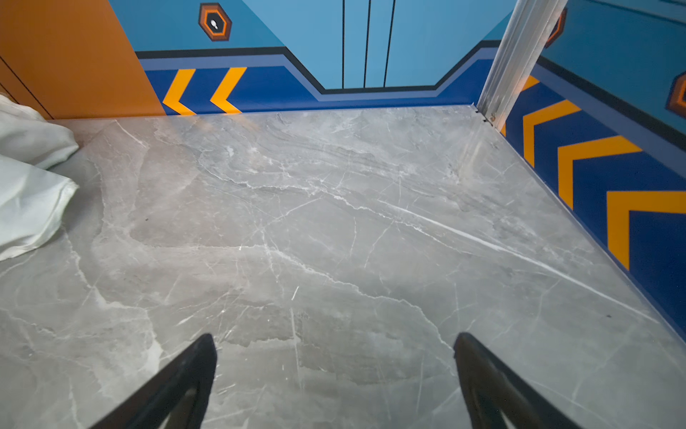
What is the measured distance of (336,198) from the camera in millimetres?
270

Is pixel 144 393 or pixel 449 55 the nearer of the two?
pixel 144 393

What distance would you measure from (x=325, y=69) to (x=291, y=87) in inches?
2.60

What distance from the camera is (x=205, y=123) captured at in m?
0.38

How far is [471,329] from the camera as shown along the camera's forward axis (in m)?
0.18

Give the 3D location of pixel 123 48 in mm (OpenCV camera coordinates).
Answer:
(-327, -230, 371)

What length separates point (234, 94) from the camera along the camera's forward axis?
0.42 metres

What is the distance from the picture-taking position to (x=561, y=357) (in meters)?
0.17

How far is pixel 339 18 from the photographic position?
14.12 inches

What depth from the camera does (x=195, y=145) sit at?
34.3cm

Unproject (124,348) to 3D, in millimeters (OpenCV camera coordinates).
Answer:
(-155, 97, 176)

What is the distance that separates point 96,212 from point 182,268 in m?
0.14

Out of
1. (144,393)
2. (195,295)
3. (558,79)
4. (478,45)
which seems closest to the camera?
(144,393)

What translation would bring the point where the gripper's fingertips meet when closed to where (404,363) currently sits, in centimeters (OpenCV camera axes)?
(4.9, 5.1, 7.3)

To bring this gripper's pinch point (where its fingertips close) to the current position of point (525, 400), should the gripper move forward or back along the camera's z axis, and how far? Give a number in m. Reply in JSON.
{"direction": "back", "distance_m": 0.033}

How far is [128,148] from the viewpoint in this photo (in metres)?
0.34

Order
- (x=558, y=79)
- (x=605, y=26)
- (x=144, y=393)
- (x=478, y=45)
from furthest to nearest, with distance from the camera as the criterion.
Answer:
(x=478, y=45), (x=558, y=79), (x=605, y=26), (x=144, y=393)

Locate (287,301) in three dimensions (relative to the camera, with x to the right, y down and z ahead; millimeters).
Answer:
(-39, 72, 196)

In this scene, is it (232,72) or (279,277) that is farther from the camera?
(232,72)

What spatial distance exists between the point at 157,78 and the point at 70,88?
0.501ft

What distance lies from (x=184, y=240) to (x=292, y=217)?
10.6cm

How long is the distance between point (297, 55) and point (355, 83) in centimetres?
10.5

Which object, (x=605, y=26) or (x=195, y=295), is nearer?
(x=195, y=295)

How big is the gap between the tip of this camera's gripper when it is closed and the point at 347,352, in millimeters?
91

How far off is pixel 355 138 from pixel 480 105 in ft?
0.90

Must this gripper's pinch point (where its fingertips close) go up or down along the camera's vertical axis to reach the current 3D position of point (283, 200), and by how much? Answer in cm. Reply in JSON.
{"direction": "up", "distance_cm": 5.8}

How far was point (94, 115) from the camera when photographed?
1.439 ft
